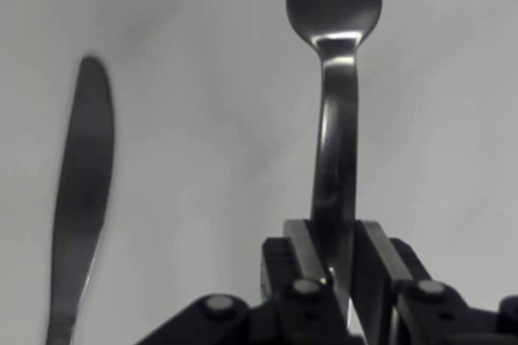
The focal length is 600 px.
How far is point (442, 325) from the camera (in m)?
0.11
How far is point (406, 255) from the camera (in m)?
0.15
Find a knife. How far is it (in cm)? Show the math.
Pixel: (82, 197)
Edges: (52, 234), (98, 241)
Size in pixels = √((98 − 52)² + (241 − 234)²) = 47 px
Physical size ≈ 1.6 cm
Depth = focal length × physical size ÷ size in pixels = 600 × 1.6 ÷ 47 = 20.4 cm
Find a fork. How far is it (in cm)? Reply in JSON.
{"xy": [336, 4], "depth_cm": 16.4}
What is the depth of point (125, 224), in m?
0.21
